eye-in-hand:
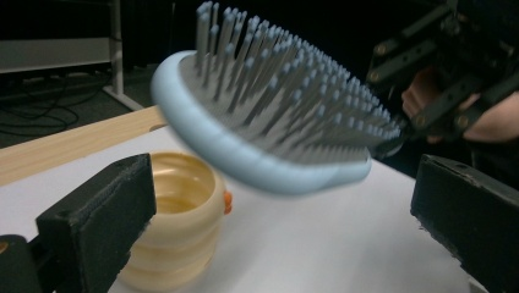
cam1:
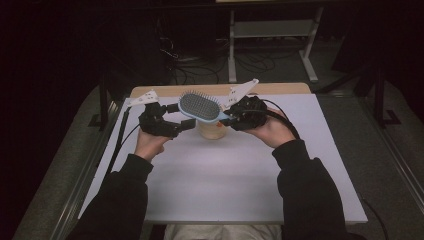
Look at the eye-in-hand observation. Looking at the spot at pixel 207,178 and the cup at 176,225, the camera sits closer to the cup at 176,225.
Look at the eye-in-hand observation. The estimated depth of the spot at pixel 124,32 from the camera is 76.4in.
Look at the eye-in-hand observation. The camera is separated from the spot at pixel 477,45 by 6.4in.
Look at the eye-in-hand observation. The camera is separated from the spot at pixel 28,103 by 58.3in.
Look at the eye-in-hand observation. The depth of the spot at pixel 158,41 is 87.1in.
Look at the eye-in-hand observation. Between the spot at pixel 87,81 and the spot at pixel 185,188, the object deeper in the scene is the spot at pixel 87,81.
